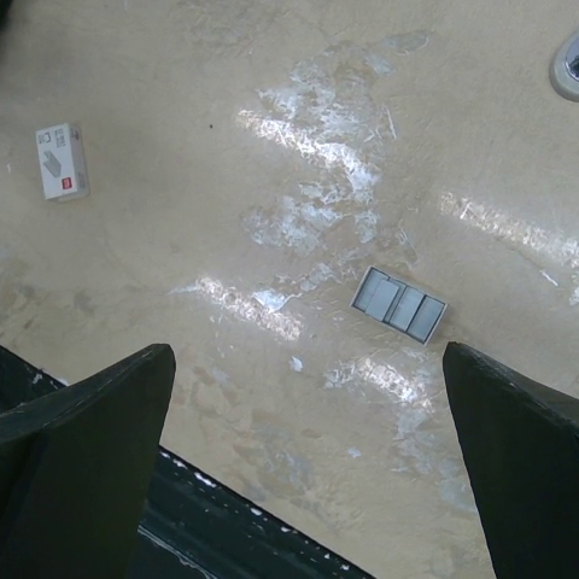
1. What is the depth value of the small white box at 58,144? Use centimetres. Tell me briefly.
From the viewpoint of this photo, the small white box at 58,144 is 37.1 centimetres away.
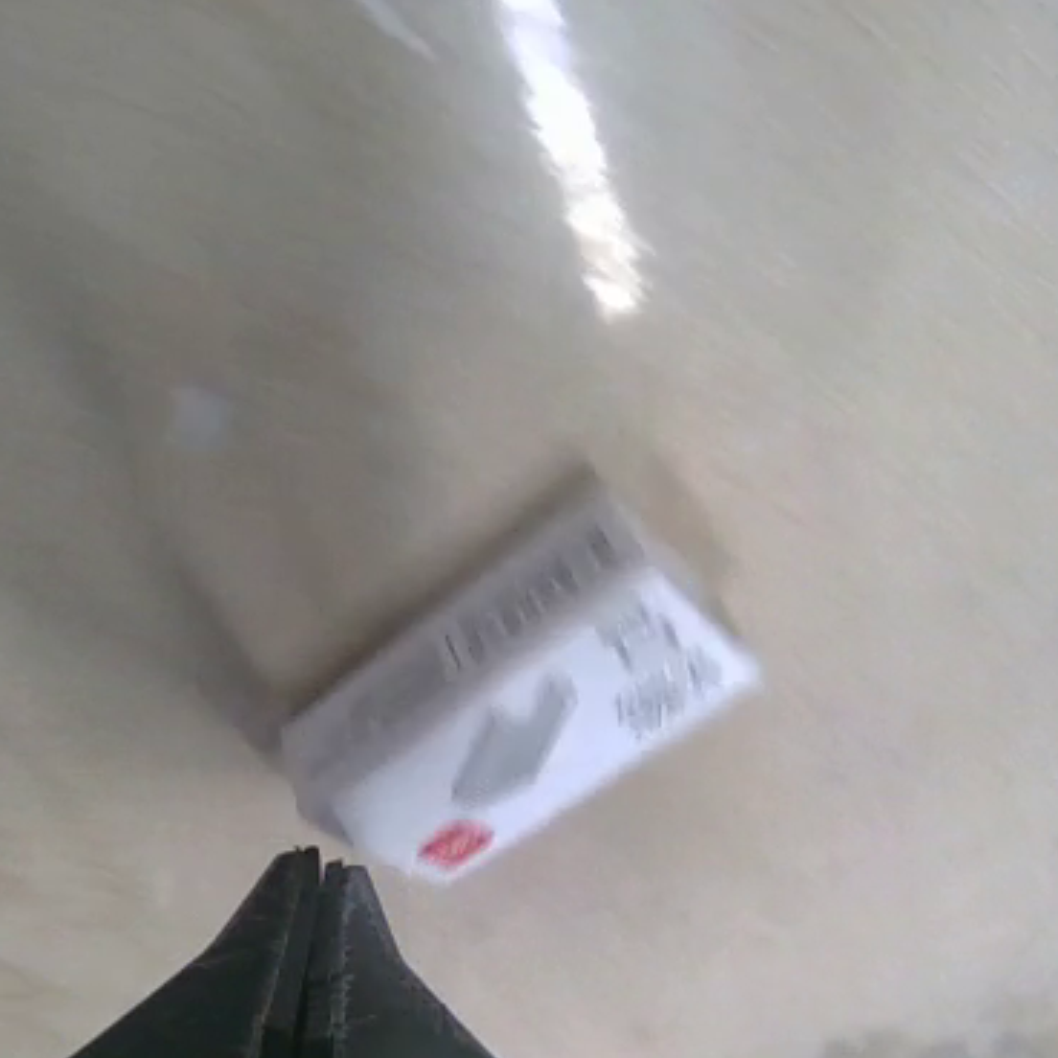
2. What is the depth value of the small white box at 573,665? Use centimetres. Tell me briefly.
From the viewpoint of this photo, the small white box at 573,665 is 13.2 centimetres away.
